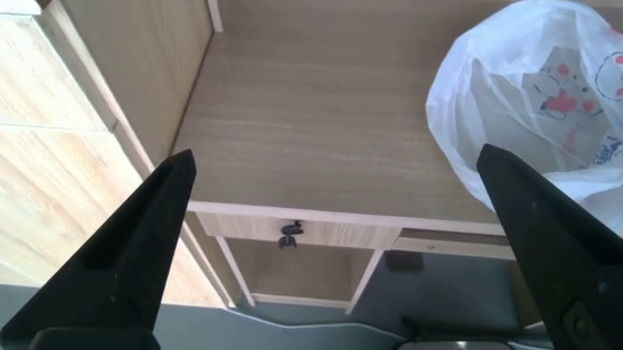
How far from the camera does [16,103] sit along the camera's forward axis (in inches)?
12.85

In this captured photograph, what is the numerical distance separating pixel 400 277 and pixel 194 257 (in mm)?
695

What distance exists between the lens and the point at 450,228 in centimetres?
45.1

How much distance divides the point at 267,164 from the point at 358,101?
0.561ft

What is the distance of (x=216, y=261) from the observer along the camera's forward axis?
2.483ft

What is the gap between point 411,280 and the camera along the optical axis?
112.5 cm

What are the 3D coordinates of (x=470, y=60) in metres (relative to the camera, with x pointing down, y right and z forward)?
(-0.166, 0.230, 0.545)

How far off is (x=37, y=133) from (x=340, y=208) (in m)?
0.332

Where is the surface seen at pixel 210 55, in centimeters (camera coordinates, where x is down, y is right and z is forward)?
(-19.0, -16.2, 58.2)

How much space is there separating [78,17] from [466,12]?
63.5cm

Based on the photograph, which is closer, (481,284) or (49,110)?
(49,110)

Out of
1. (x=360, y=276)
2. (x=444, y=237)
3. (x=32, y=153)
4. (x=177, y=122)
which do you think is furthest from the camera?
(x=360, y=276)

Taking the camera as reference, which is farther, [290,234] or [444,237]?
[444,237]

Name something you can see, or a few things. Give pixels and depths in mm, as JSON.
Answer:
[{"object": "bag", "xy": [524, 91], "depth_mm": 565}]

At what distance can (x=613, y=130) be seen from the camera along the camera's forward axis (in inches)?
19.25

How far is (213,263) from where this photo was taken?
74.3cm

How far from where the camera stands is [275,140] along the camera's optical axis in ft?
1.621

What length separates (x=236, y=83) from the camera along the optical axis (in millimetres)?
550
